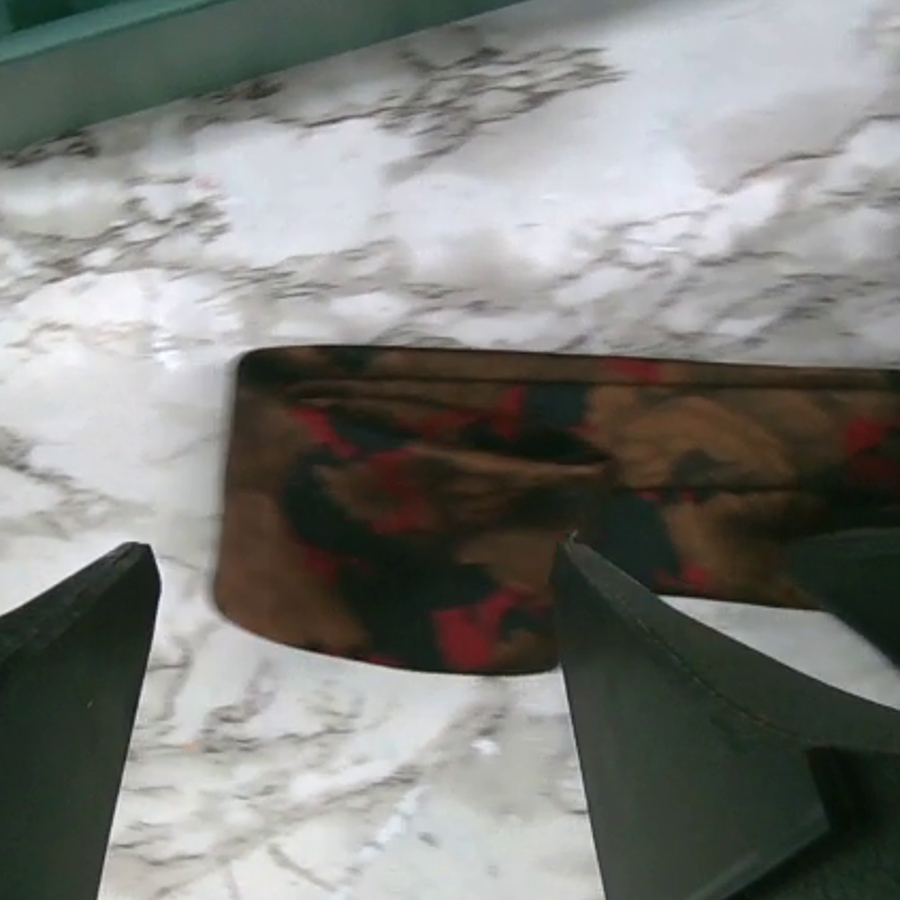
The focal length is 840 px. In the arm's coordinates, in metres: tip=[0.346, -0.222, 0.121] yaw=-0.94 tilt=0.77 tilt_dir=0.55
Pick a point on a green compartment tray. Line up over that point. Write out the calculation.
Green compartment tray: at (9, 47)
Spot straight below the gripper: (349, 518)
Offset right in the picture ~ -0.063 m
Offset up in the picture ~ 0.094 m
Picture right, in the arm's axes = (cos(yaw), sin(yaw)) = (cos(-0.94), sin(-0.94)) = (0.590, -0.808)
Picture up, in the arm's axes = (-sin(yaw), cos(yaw)) = (0.808, 0.590)
Move = offset right * picture right + offset up * picture up = -0.063 * (0.590, -0.808) + 0.094 * (0.808, 0.590) = (0.039, 0.106) m
New position = tip + move = (0.346, -0.222) + (0.039, 0.106) = (0.385, -0.116) m
Length of the move = sqrt(0.039**2 + 0.106**2) = 0.113 m
Lined up before the move (within 0.02 m)? 0.113 >= 0.02, so no
